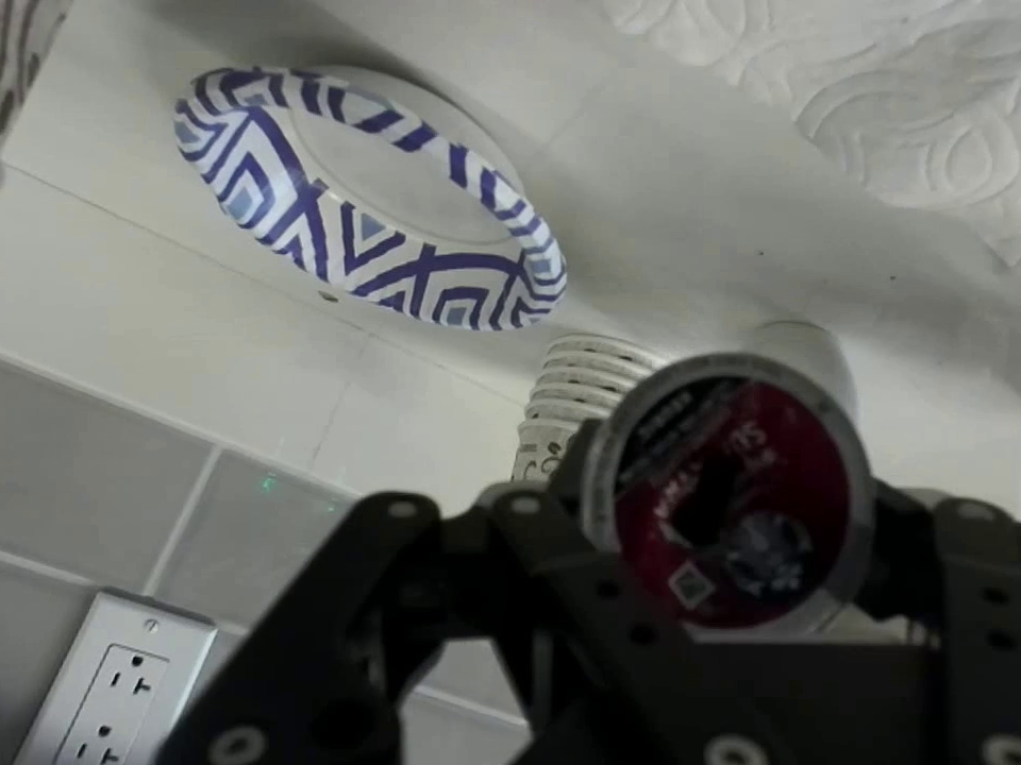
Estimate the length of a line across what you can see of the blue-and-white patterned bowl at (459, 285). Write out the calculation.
Real size ≈ 14.3 cm
Edge pixels: (192, 88), (550, 310)
Apparent size = sqrt((550 - 192)^2 + (310 - 88)^2) = 421 px
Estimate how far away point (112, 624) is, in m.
0.45
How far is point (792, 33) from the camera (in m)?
0.19
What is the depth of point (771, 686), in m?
0.09
